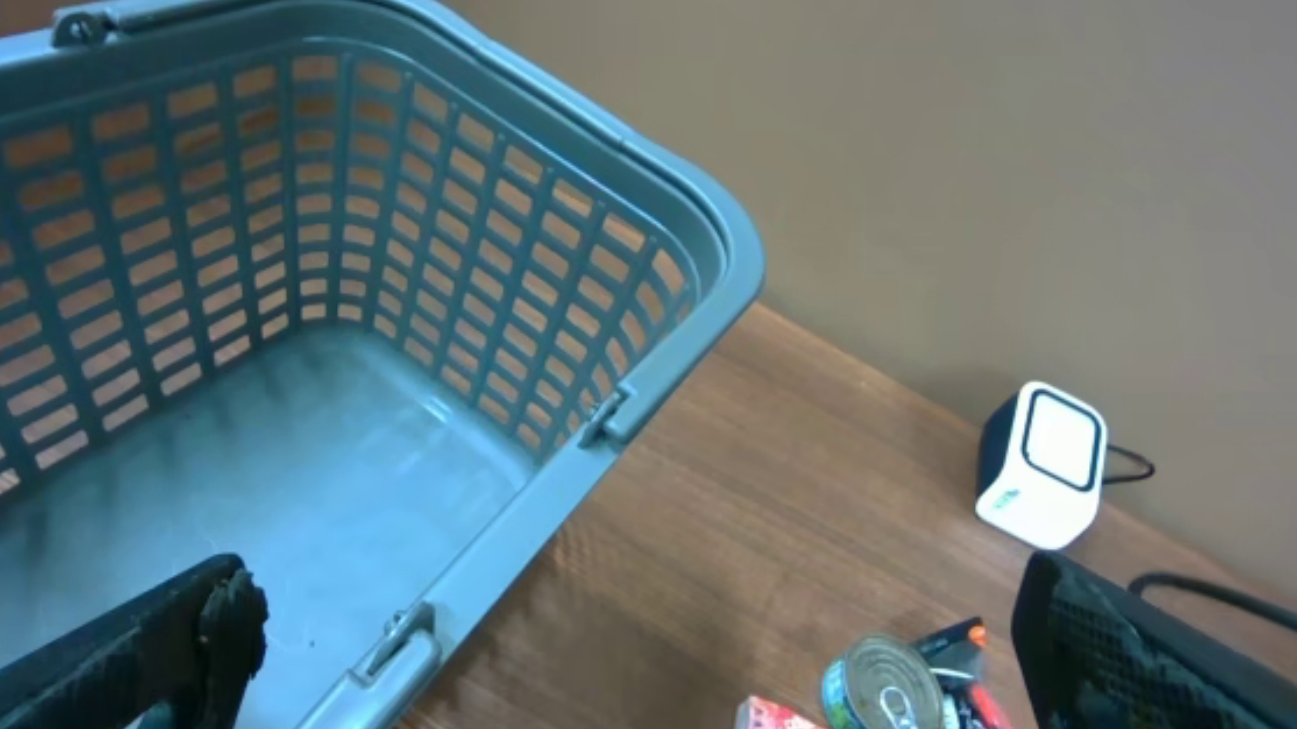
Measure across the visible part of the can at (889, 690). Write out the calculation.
Real span ≈ 8.1 cm
Endpoints: (820, 690), (939, 690)
Apparent span = 939 − 820 = 119 px
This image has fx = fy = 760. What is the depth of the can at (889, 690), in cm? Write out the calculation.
Distance = focal length × real span / apparent span = 760 × 8.1 / 119 = 51.7 cm
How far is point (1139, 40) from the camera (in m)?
0.547
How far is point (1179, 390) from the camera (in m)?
0.682
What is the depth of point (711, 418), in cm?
66.1
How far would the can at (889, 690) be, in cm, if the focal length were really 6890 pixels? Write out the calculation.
Distance = focal length × real span / apparent span = 6890 × 8.1 / 119 = 469.0 cm
